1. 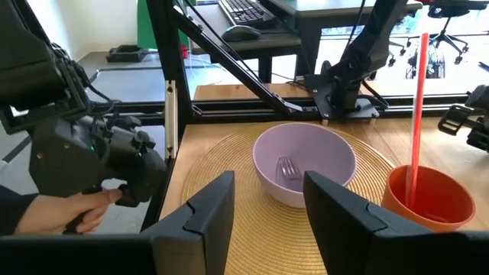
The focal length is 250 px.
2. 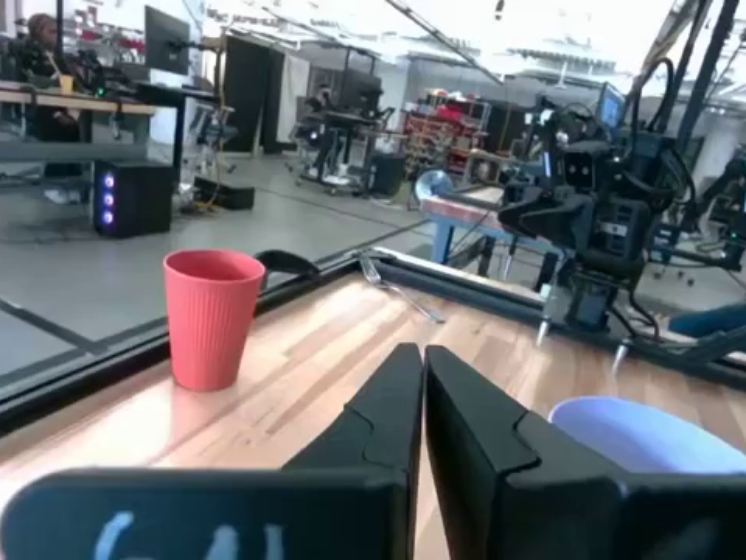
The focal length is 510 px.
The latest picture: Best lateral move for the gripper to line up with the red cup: left.
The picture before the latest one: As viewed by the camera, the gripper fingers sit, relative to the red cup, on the left.
